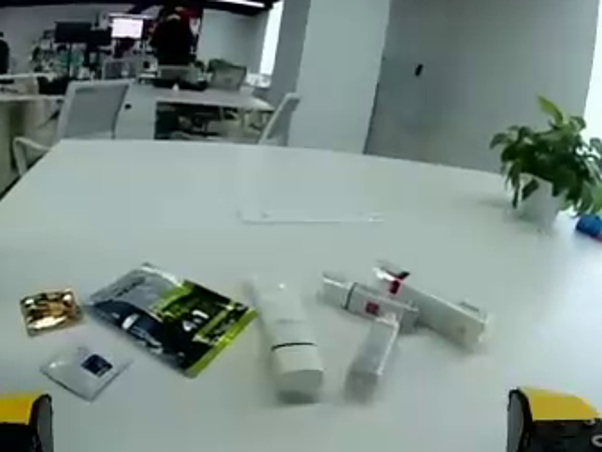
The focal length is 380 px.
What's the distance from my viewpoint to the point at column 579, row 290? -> Roughly 23 inches from the viewpoint.
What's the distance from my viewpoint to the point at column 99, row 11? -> Roughly 207 inches from the viewpoint.
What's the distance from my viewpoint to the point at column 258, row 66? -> Roughly 237 inches from the viewpoint.
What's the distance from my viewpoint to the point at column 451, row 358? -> Roughly 15 inches from the viewpoint.
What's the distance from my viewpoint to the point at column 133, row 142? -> Roughly 40 inches from the viewpoint.
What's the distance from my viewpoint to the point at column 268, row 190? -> Roughly 32 inches from the viewpoint.
